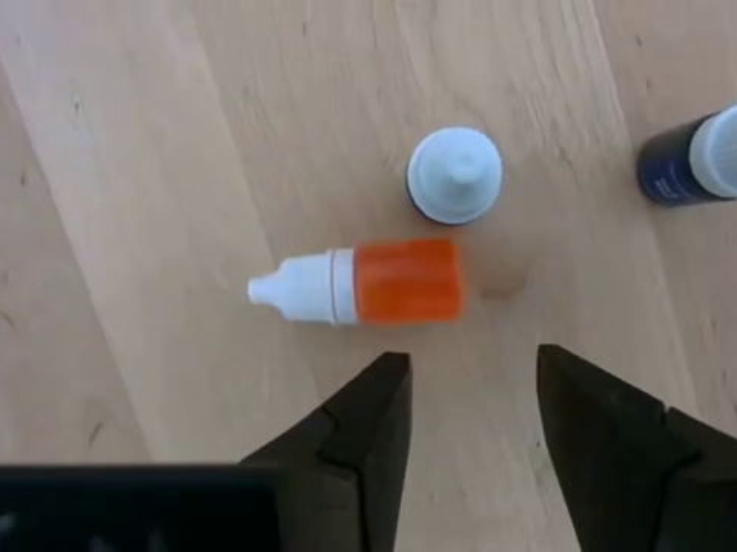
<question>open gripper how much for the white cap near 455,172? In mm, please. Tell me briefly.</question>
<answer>The white cap near 455,172: about 17 mm.</answer>
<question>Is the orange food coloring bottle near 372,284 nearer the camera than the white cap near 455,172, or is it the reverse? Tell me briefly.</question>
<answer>That's the white cap.</answer>
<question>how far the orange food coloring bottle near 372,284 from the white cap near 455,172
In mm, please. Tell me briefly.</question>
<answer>Looks like 36 mm.</answer>
